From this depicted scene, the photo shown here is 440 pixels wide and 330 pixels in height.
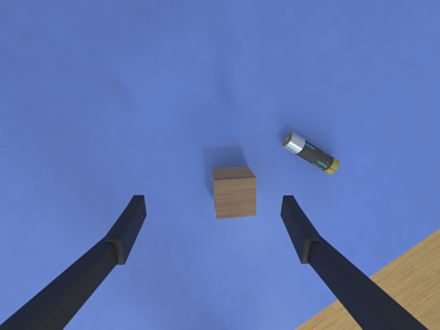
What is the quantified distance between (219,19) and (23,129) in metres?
0.17

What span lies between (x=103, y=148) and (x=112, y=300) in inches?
6.07

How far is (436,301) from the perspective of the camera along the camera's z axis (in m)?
1.14

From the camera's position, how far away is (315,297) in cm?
25.2

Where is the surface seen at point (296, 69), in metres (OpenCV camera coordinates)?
(0.061, -0.075, 0.184)

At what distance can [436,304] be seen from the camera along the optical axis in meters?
1.14

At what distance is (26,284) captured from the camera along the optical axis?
21.9 centimetres

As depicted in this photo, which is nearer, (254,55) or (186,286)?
(254,55)

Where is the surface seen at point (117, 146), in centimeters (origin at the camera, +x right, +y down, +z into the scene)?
(-8.4, -1.5, 19.0)

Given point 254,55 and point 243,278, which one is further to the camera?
point 243,278

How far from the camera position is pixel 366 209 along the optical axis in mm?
226

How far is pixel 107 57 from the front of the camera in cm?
17.1

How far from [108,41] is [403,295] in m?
1.52

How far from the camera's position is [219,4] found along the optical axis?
168 millimetres

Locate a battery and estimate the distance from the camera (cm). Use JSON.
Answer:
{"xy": [310, 153], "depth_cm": 19.0}

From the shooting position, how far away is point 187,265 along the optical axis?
0.23 meters

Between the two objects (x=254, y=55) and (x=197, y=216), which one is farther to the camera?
(x=197, y=216)

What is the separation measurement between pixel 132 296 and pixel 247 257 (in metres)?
0.12

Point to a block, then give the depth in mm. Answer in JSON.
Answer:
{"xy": [234, 192], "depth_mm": 175}
